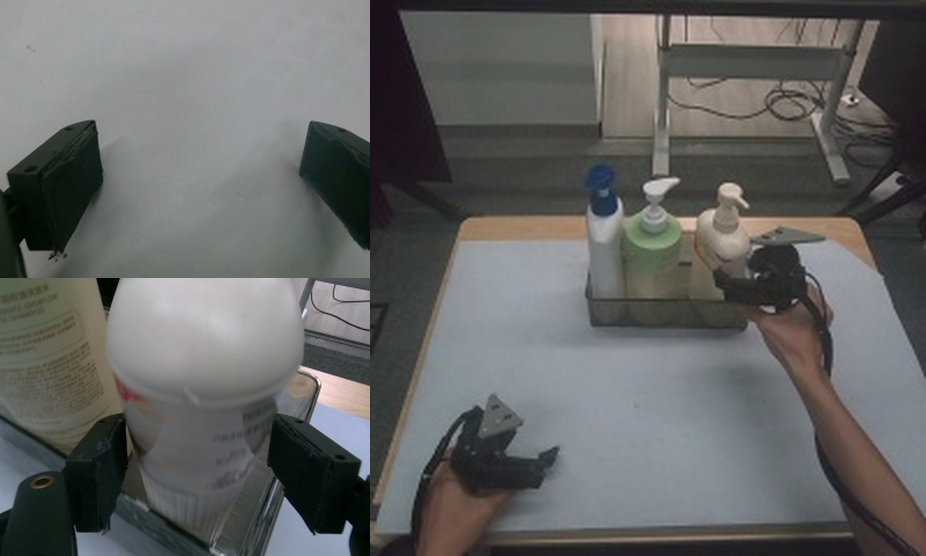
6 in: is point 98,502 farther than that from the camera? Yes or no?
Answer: no
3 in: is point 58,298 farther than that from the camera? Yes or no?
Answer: yes
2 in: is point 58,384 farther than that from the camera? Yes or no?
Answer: yes
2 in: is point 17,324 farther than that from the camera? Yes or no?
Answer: yes
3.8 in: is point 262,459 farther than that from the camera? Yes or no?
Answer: yes
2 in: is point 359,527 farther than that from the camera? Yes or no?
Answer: yes
